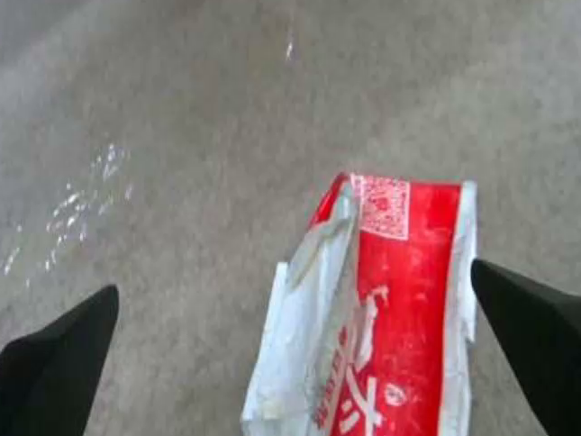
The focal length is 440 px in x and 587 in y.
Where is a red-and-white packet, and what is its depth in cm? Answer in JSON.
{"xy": [378, 375], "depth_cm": 19.0}
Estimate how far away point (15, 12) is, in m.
0.384
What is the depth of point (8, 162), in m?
0.320
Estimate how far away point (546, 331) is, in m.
0.097
